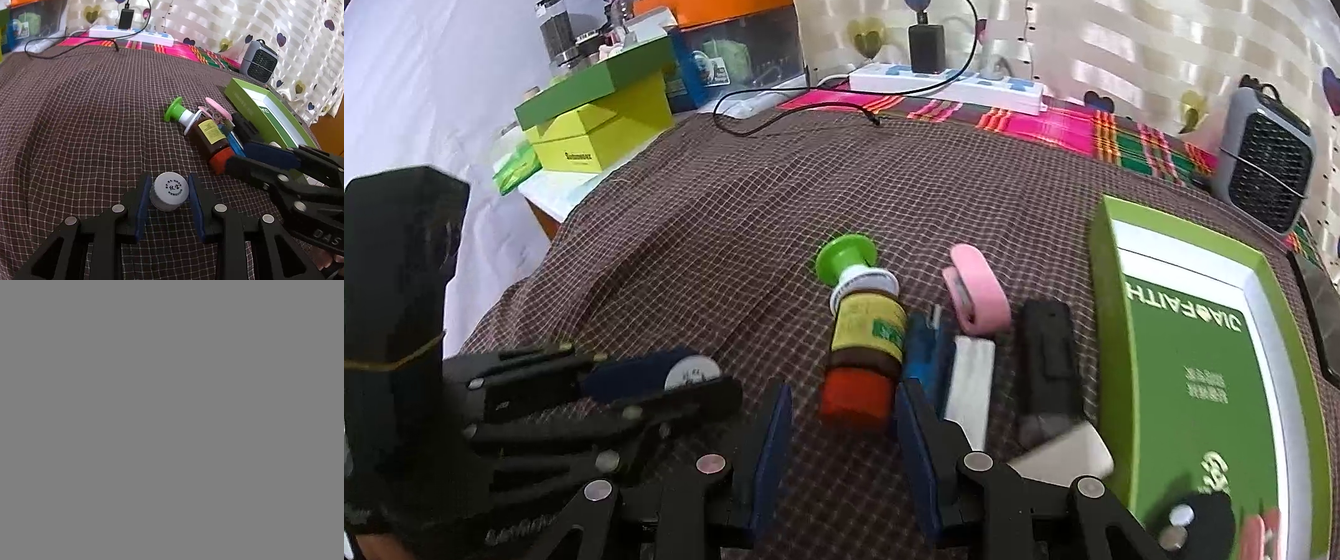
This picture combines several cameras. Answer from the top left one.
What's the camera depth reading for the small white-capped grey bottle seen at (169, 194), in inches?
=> Roughly 4.3in.
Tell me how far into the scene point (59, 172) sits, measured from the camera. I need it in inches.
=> Roughly 4.2in.
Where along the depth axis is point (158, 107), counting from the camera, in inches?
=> Roughly 8.0in.
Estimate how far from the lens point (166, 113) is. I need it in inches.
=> Roughly 6.6in.
